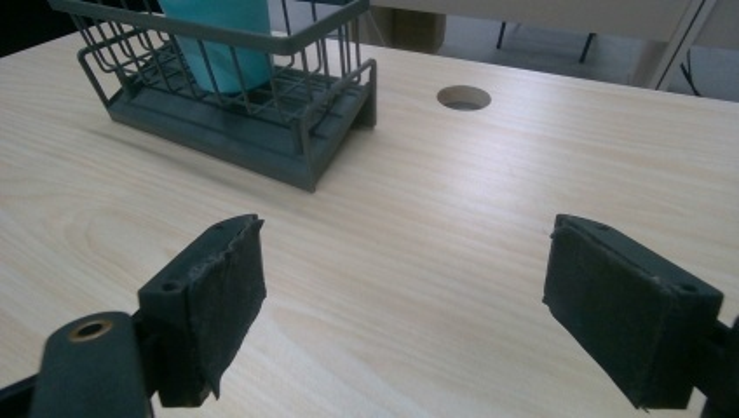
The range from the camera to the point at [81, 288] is 21.5 cm.
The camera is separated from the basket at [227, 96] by 29.6 cm.
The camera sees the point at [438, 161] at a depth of 28.7 cm.
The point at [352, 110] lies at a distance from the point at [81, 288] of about 20.5 cm.
